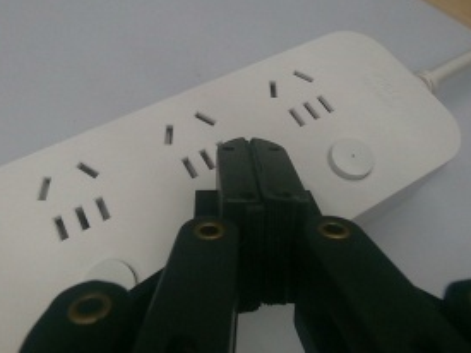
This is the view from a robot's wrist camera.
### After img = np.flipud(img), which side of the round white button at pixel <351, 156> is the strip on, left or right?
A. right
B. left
B

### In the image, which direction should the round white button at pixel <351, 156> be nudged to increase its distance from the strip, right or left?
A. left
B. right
B

